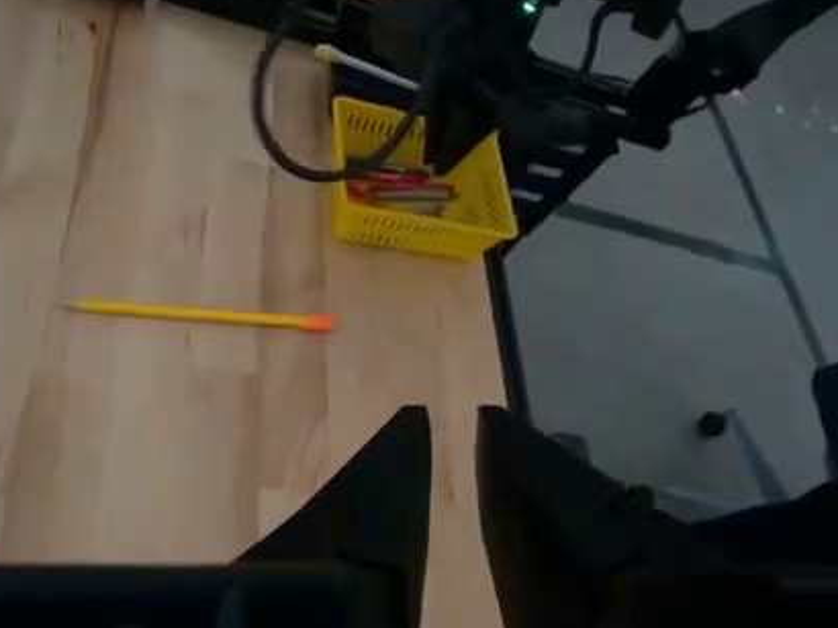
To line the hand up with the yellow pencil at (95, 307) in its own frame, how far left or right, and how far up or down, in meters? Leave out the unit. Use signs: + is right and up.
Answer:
-0.210, -0.079
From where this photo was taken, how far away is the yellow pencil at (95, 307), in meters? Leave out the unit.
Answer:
0.427
